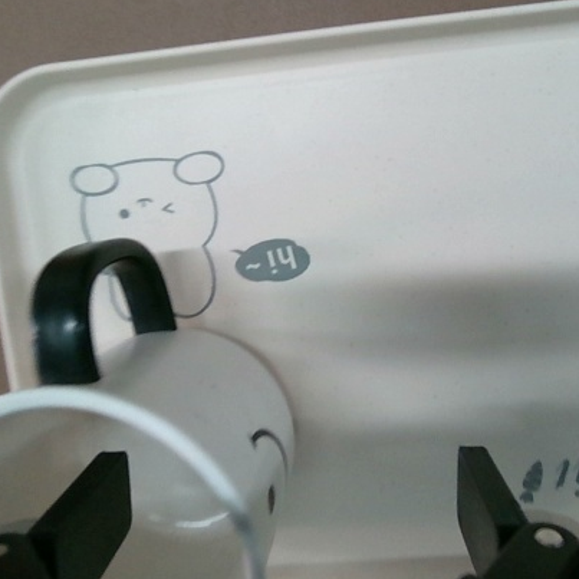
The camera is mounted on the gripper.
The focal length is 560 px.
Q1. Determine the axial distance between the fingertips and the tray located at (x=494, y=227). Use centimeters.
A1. 4.9 centimeters

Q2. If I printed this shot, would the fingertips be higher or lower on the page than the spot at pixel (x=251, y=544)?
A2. higher

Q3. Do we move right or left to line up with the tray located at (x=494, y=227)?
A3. right

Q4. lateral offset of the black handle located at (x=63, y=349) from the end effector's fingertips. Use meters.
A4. 0.059 meters to the left

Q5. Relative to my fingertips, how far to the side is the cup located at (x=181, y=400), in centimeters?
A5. 2.9 centimeters to the left

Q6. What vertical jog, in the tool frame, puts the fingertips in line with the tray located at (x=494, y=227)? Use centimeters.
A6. 6.7 centimeters up

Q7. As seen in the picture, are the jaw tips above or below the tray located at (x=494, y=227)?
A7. below

